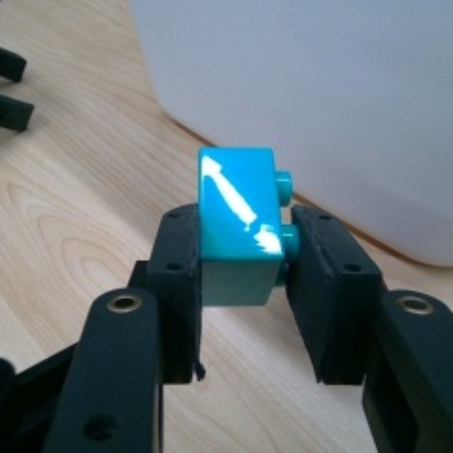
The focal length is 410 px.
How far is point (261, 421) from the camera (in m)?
0.173
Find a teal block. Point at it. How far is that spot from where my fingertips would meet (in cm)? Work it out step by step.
Where the fingertips would meet: at (244, 250), depth: about 11.2 cm
Teal block: at (240, 227), depth: about 9.9 cm
Forward = object depth - fingertip depth = 9.9 - 11.2 = -1.3 cm
Right of the fingertips: about -0.2 cm
Down from the fingertips: about -0.6 cm
Distance = sqrt(forward^2 + right^2 + down^2) = sqrt((-1.3)^2 + (-0.2)^2 + (-0.6)^2) = 1.4 cm
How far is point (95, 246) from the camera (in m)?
0.244
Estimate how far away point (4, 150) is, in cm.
31.6
